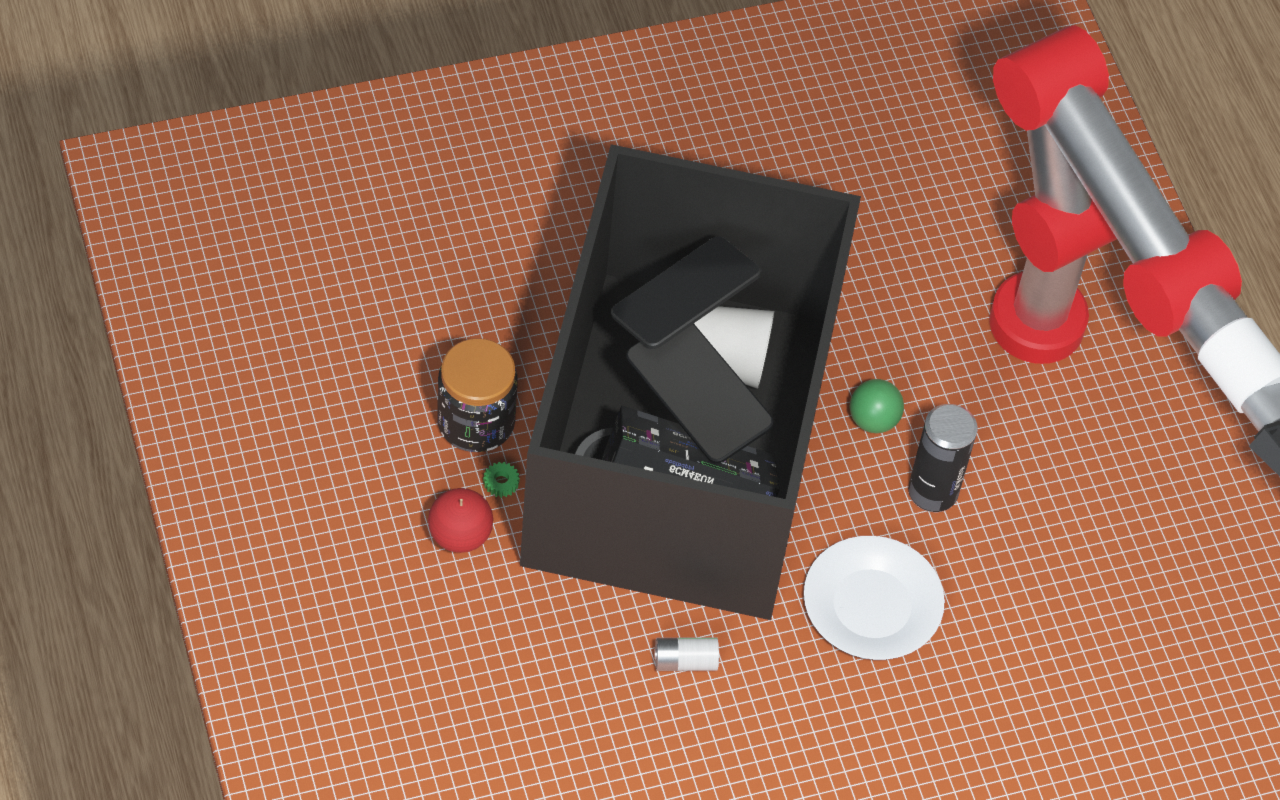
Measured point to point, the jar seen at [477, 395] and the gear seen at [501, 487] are 11 cm apart.
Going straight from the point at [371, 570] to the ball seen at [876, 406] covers 55 cm.
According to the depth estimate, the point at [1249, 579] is 330 cm from the camera.
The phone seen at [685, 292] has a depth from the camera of 326 cm.
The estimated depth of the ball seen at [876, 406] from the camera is 333 cm.
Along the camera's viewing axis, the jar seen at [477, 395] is 324 cm out.
